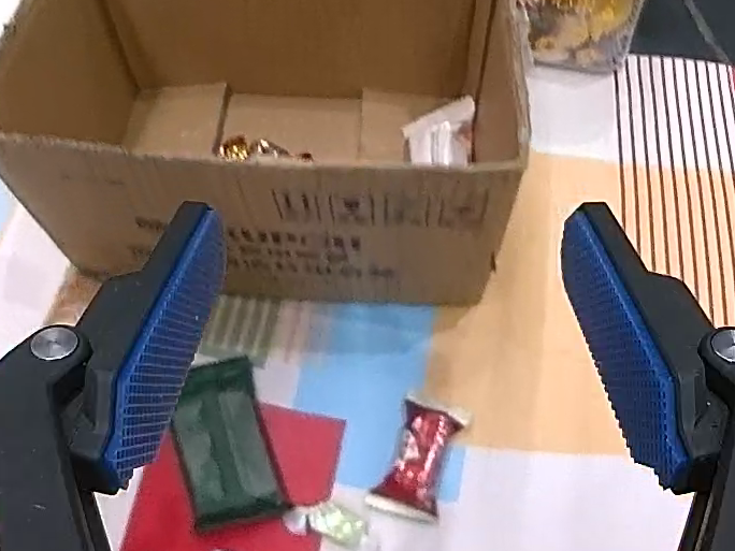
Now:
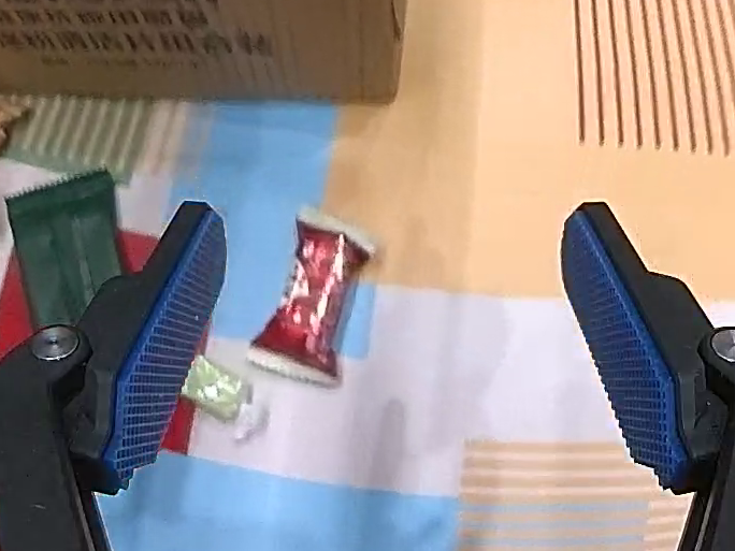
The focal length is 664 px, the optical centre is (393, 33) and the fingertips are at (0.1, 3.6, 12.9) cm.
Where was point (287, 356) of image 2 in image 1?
[398, 501]
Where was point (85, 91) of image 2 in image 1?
[221, 289]
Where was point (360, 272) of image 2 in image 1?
[454, 438]
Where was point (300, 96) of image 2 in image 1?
[406, 302]
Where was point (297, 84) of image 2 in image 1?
[407, 296]
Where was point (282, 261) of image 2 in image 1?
[394, 430]
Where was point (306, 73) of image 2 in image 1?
[417, 290]
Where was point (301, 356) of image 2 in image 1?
[410, 501]
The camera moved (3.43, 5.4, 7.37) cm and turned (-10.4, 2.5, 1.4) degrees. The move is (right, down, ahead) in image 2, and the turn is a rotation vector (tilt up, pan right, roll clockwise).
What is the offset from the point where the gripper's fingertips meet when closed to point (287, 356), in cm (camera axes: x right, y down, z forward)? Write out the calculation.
In image 1: (398, 501)
Lens distortion: too large to triangulate
Depth by eye ~ 21.8 cm
Right of the camera ~ -3.8 cm
Down from the camera ~ 11.7 cm
Offset = (right, down, depth) - fingertips = (-3.8, 11.7, 21.8) - (0.1, 3.6, 12.9) = (-3.9, 8.1, 8.9) cm
Between the fingers? no
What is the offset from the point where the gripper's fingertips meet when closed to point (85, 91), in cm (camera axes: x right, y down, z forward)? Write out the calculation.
In image 1: (221, 289)
Lens distortion: too large to triangulate
Depth by eye ~ 27.9 cm
Right of the camera ~ -14.1 cm
Down from the camera ~ 2.6 cm
Offset = (right, down, depth) - fingertips = (-14.1, 2.6, 27.9) - (0.1, 3.6, 12.9) = (-14.2, -1.0, 15.0) cm
Between the fingers? no
